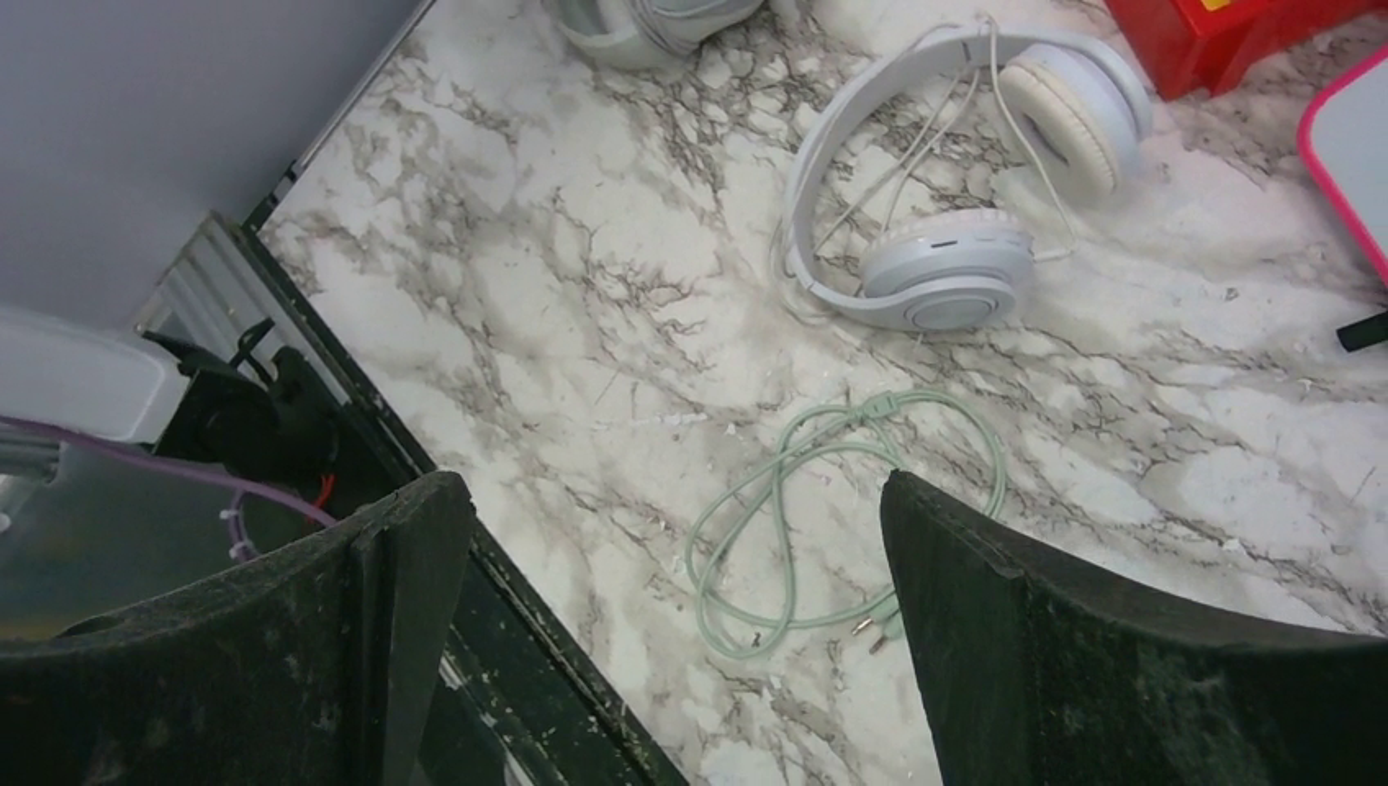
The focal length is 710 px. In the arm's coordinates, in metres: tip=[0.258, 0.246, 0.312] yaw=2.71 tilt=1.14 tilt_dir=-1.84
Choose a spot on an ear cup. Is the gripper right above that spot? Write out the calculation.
Ear cup: pixel (1063, 97)
Where the gripper would land: (860, 539)
Offset right in the picture ≈ 0.125 m
Offset up in the picture ≈ 0.213 m
Picture right, in the arm's axes = (cos(yaw), sin(yaw)) = (cos(2.71), sin(2.71)) = (-0.908, 0.418)
Picture up, in the arm's axes = (-sin(yaw), cos(yaw)) = (-0.418, -0.908)
Move = offset right × picture right + offset up × picture up = 0.125 × (-0.908, 0.418) + 0.213 × (-0.418, -0.908) = (-0.203, -0.141) m
Target = tip + move = (0.258, 0.246) + (-0.203, -0.141) = (0.055, 0.105) m
Length of the move = √((-0.203)² + (-0.141)²) = 0.247 m
Lined up (within 0.02 m)? 0.247 ≥ 0.02, so no
